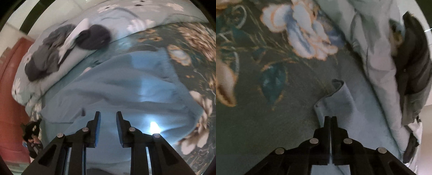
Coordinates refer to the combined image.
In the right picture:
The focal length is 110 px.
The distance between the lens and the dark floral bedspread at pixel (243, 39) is 10.4 cm.
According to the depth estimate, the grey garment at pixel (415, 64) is 20.8 cm from the camera.
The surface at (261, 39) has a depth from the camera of 12.2 cm.
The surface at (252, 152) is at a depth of 8.5 cm.
